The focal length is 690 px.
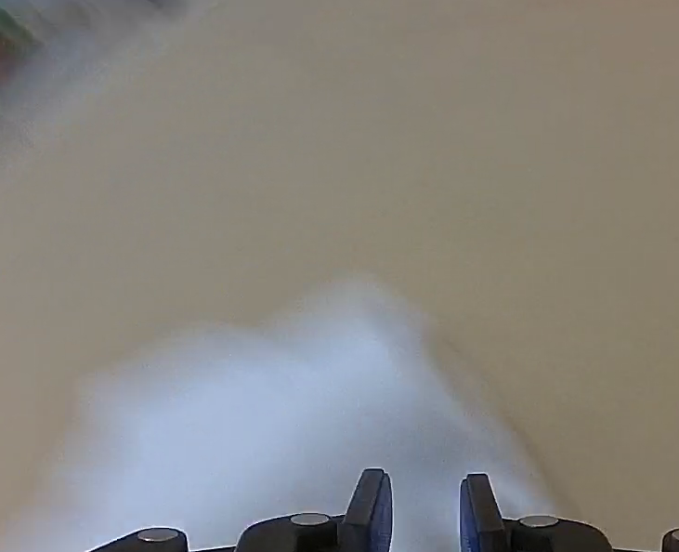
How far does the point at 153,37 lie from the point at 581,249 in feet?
3.08

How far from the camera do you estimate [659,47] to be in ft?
1.03

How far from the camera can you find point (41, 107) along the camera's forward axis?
47.77 inches

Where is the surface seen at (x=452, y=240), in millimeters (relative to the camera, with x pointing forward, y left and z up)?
(294, -48, 15)

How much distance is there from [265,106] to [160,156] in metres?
0.12

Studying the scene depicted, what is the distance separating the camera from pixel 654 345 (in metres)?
0.20

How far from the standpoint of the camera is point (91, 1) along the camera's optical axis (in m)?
1.69

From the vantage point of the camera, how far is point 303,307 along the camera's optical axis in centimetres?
31.9

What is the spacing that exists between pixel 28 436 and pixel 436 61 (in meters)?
0.34

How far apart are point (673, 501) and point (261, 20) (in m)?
0.68

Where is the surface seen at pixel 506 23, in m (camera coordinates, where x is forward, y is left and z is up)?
(0.418, -0.103, 0.164)

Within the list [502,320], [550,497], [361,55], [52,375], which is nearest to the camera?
[550,497]

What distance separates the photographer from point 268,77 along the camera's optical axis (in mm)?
576

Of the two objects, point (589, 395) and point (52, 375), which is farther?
point (52, 375)

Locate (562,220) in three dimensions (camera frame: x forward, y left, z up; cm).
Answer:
(26.6, -8.8, 2.3)

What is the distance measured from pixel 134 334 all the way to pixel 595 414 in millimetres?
277

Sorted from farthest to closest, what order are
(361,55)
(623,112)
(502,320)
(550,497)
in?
(361,55) > (623,112) > (502,320) > (550,497)

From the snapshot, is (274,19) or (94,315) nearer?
(94,315)

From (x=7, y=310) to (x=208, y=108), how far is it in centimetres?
24.9

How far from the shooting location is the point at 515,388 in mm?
222

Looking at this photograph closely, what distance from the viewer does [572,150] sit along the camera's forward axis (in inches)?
11.50

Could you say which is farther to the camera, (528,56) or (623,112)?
(528,56)

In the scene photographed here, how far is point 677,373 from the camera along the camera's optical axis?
0.630 ft
